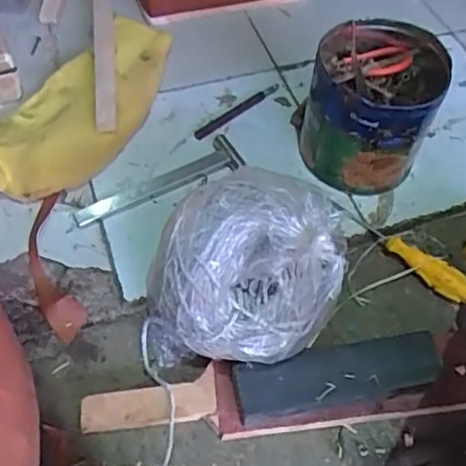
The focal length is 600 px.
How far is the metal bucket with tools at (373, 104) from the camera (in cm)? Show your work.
Edges: (401, 21), (340, 190)
Actual span: about 22.4 cm
Apparent span = sqrt((401 - 340)^2 + (190 - 21)^2) = 180 px
Distance from the camera = focal length * actual span / apparent span = 600 * 22.4 / 180 = 74.7 cm
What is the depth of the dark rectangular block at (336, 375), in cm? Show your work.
Edges: (235, 392), (439, 357)
Actual span: about 19.7 cm
Apparent span = sqrt((439 - 235)^2 + (392 - 357)^2) = 207 px
Distance from the camera = focal length * actual span / apparent span = 600 * 19.7 / 207 = 57.1 cm
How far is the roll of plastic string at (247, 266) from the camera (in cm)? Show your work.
Edges: (247, 166), (247, 362)
Actual span: about 18.6 cm
Apparent span = 362 - 166 = 196 px
Distance from the camera = focal length * actual span / apparent span = 600 * 18.6 / 196 = 56.9 cm
